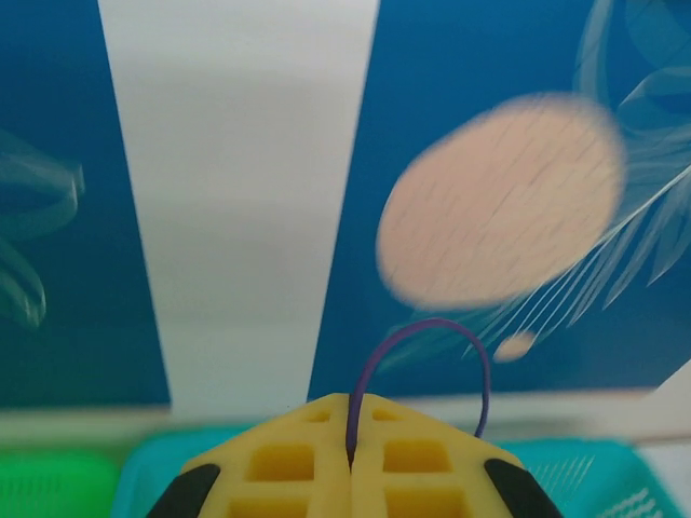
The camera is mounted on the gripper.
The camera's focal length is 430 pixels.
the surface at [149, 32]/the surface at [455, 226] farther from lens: The surface at [455, 226].
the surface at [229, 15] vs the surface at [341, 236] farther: The surface at [341, 236].
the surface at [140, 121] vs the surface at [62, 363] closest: The surface at [140, 121].
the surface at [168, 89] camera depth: 21.0 centimeters.
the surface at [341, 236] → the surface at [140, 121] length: 13.6 centimeters.
